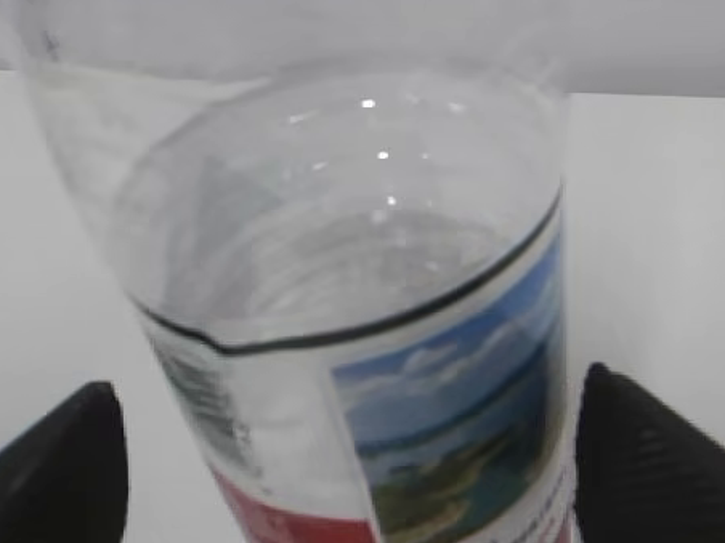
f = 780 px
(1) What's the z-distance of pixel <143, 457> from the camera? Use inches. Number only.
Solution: 9.5
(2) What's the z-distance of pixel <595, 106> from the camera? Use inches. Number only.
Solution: 13.7
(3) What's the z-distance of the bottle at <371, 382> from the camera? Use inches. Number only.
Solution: 3.7
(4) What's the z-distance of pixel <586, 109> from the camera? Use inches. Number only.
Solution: 13.6
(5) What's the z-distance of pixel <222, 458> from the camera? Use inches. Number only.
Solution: 4.6
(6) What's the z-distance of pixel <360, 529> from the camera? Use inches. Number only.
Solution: 4.5
